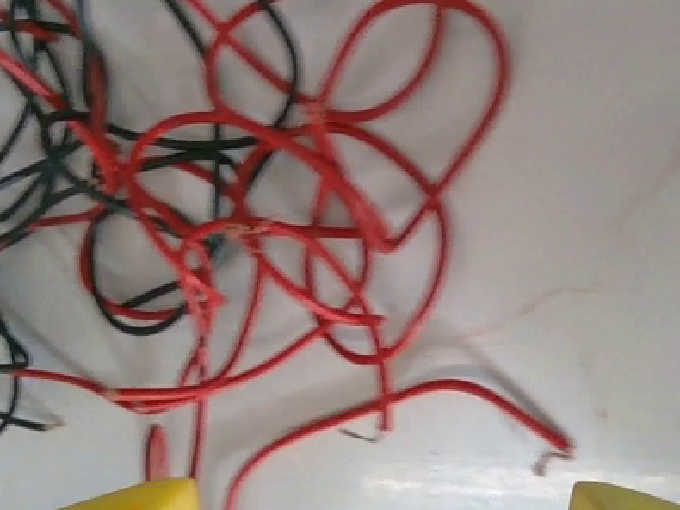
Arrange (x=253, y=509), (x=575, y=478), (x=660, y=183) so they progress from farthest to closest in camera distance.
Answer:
(x=253, y=509)
(x=575, y=478)
(x=660, y=183)

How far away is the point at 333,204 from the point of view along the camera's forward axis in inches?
8.04

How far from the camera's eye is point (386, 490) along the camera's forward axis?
21.2 centimetres

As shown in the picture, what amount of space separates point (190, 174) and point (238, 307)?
4.7cm

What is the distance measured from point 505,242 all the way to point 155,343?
0.440ft

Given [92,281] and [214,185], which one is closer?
[214,185]

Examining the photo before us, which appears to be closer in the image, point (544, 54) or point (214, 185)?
point (544, 54)

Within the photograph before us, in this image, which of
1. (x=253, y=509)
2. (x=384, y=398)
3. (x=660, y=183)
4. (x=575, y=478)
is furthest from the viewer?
(x=253, y=509)

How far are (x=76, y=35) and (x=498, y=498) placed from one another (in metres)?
0.204

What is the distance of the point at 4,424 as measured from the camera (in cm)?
28.6

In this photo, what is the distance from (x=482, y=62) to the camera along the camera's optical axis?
0.178 m

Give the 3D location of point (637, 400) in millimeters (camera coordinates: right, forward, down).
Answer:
(78, 172, 38)

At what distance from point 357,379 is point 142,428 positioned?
0.097 meters

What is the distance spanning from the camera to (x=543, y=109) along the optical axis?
0.172 meters

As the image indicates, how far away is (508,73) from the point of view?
175 mm

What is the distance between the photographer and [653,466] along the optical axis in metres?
0.173

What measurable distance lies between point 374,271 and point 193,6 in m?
0.099

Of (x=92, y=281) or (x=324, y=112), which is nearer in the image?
(x=324, y=112)

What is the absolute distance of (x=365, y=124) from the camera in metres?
0.196

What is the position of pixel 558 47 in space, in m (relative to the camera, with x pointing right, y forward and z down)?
(0.055, 0.168, -0.052)

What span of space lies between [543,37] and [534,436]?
0.108 meters

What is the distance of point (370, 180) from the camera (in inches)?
7.79

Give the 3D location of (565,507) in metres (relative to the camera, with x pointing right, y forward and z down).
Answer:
(0.064, 0.186, 0.071)
